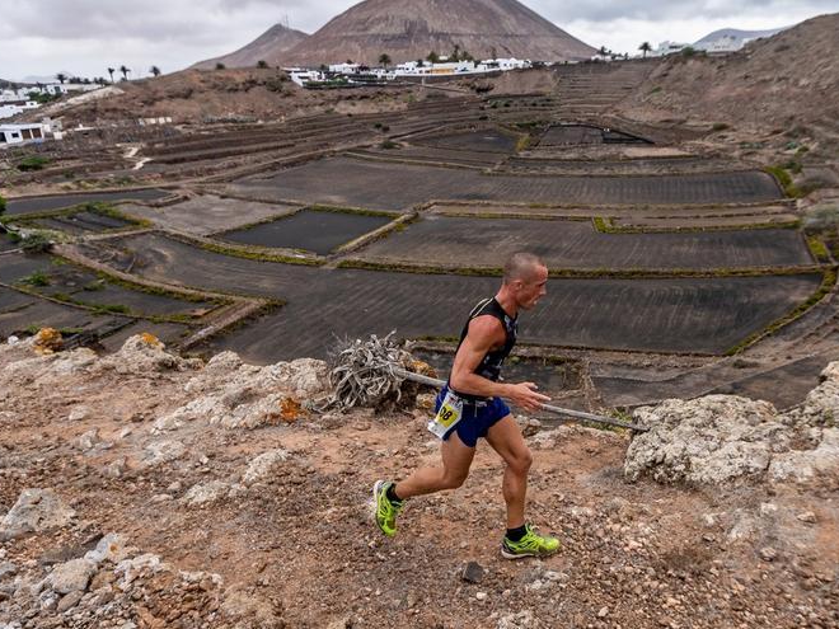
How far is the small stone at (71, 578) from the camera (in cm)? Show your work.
Endpoints: (46, 582), (96, 570)
Physical size ~ 37.2 cm
Apparent size = sqrt((96 - 46)**2 + (582 - 570)**2) = 51 px
Focal length ~ 600 px
Depth = focal length * physical size / apparent size = 600 * 37.2 / 51 = 437.6 cm
